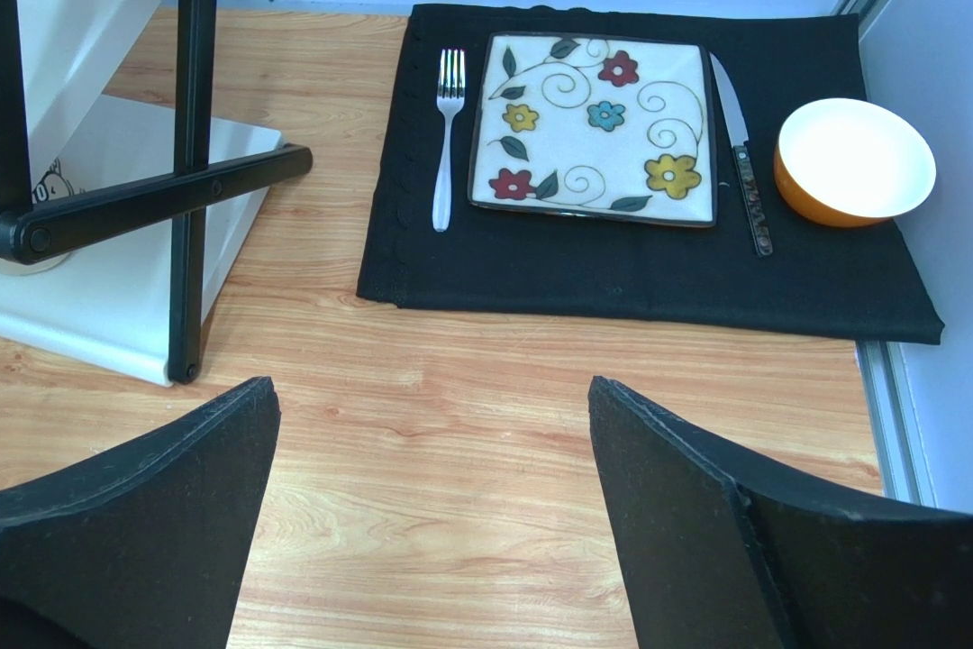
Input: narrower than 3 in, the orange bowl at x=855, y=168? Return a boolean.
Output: false
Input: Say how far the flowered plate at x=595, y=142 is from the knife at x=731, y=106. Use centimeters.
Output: approximately 14.1 cm
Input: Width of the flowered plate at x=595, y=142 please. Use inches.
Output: approximately 8.3 in
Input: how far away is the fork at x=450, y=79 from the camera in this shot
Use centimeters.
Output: approximately 57.0 cm
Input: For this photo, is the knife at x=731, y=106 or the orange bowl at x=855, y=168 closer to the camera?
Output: the orange bowl
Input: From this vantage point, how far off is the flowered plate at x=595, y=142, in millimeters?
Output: approximately 531 mm
